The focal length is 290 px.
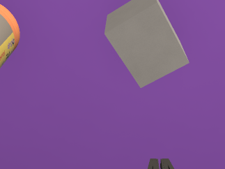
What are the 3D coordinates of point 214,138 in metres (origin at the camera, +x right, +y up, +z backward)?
(0.112, -0.059, -0.312)

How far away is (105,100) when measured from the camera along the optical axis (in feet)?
0.961

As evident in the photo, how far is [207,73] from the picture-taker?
274 mm

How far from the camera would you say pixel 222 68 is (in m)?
0.271

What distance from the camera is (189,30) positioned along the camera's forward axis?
254 millimetres

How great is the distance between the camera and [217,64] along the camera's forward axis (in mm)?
269

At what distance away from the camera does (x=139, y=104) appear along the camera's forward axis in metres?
0.294

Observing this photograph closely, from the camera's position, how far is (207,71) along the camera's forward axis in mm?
273

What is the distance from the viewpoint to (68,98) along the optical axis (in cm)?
29.3

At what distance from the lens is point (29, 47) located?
26.7 cm

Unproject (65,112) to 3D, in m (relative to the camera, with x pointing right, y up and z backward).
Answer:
(-0.047, -0.029, -0.302)

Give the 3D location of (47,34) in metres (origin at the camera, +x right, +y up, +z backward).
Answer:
(-0.057, 0.043, -0.261)
